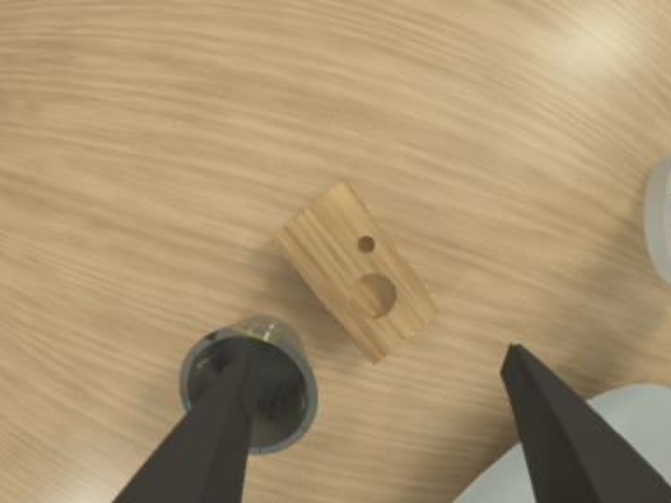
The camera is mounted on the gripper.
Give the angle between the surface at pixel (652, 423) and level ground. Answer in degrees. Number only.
27
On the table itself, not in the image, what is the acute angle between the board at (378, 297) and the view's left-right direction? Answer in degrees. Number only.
52
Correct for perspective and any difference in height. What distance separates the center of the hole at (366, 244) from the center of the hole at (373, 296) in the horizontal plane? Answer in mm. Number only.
21
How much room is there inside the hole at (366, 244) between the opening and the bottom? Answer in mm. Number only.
5
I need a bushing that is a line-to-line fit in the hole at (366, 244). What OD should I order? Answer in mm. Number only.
7
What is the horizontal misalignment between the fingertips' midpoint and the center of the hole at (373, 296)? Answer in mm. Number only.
16
